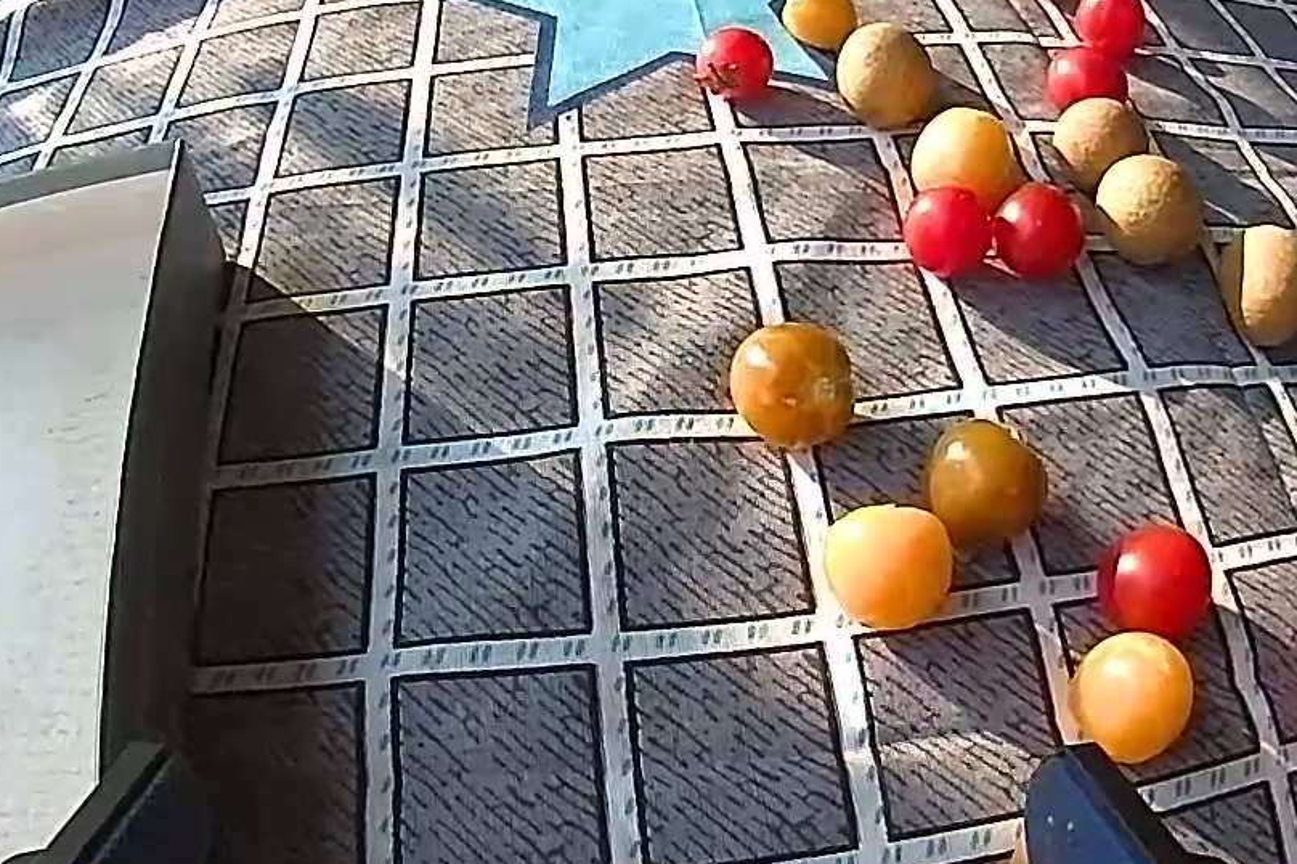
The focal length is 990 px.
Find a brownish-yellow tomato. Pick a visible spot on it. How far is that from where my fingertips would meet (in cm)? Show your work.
Where the fingertips would meet: pixel (613, 723), depth ≈ 13.1 cm
Brownish-yellow tomato: pixel (787, 371), depth ≈ 17.4 cm
Forward = object depth - fingertip depth = 17.4 - 13.1 = 4.3 cm
Right of the fingertips ≈ 3.1 cm
Down from the fingertips ≈ -5.1 cm
Total distance = √(forward² + right² + down²) = √(4.3² + 3.1² + (-5.1)²) = 7.4 cm
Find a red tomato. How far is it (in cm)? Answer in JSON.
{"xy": [1153, 582], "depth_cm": 15.2}
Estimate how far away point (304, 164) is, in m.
0.238
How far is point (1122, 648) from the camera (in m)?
0.146
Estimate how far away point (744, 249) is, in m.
0.215
